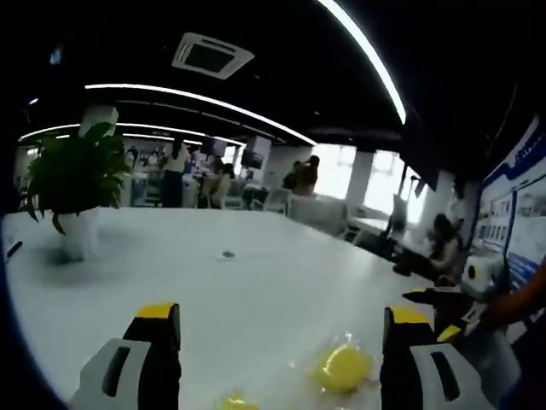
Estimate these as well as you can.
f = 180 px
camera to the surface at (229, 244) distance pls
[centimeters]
60.3 centimeters.

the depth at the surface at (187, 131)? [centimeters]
465.0 centimeters.

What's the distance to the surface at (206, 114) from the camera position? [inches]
159.9 inches.

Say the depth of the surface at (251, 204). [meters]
3.303 meters.

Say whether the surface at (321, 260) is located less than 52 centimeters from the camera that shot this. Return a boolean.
False

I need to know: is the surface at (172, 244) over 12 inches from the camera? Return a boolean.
True

